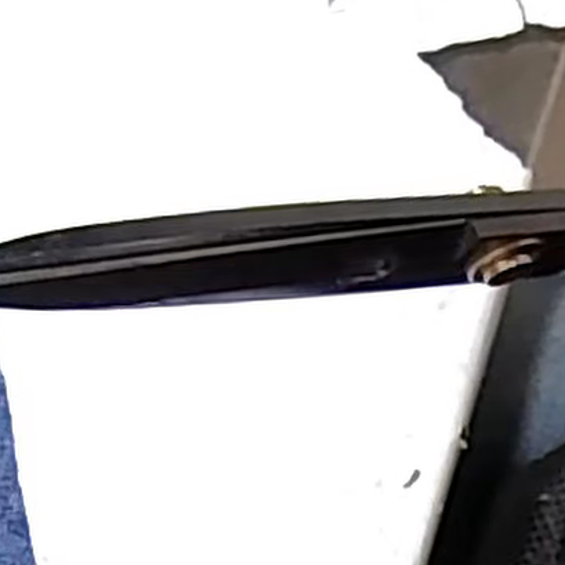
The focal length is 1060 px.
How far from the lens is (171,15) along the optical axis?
1.350ft

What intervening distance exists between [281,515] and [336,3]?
20.9 cm

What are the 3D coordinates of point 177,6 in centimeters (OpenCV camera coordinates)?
(-4.1, -10.6, 41.3)

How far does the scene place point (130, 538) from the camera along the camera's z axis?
30.2 cm

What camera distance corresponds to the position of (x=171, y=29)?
1.340 ft

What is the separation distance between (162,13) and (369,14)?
81 millimetres

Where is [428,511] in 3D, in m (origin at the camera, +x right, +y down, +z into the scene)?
(0.044, 0.070, 0.323)

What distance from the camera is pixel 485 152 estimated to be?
1.315 ft

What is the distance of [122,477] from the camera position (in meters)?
0.307

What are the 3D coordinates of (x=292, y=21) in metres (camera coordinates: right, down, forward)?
(0.003, -0.100, 0.420)

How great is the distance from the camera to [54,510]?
11.82 inches

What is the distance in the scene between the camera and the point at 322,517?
1.038 ft

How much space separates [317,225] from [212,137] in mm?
221

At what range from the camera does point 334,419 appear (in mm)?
328

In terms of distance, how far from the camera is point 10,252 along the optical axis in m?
0.162
